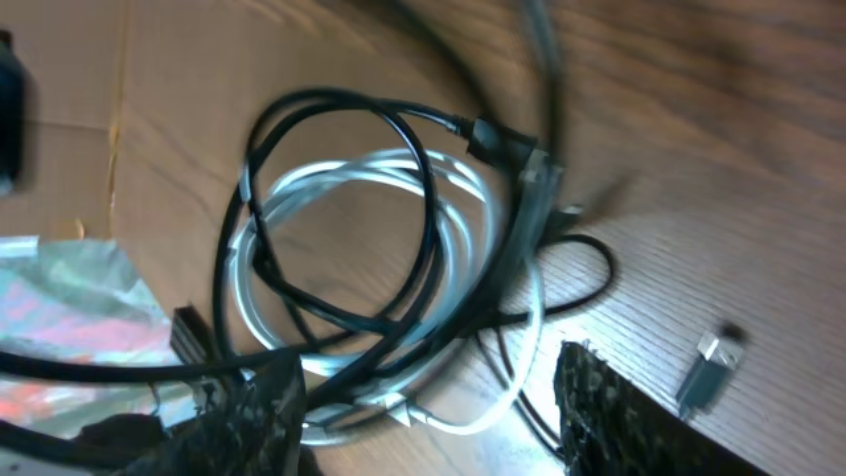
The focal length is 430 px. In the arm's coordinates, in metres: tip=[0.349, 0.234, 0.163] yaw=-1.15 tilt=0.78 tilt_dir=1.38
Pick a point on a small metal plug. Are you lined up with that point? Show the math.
Small metal plug: pixel (706, 370)
Spot straight below the gripper: (622, 298)
Error right in the picture ≈ 0.038 m
Error up in the picture ≈ -0.030 m
Picture right, in the arm's axes = (cos(yaw), sin(yaw)) = (cos(-1.15), sin(-1.15)) = (0.408, -0.913)
Picture up, in the arm's axes = (-sin(yaw), cos(yaw)) = (0.913, 0.408)
Move = error right · picture right + error up · picture up = 0.038 · (0.408, -0.913) + (-0.030) · (0.913, 0.408) = (-0.012, -0.047) m
Goal = tip + move = (0.349, 0.234) + (-0.012, -0.047) = (0.337, 0.187) m
Distance to move = √((-0.012)² + (-0.047)²) = 0.049 m
Lined up (within 0.02 m)? 0.049 ≥ 0.02, so no
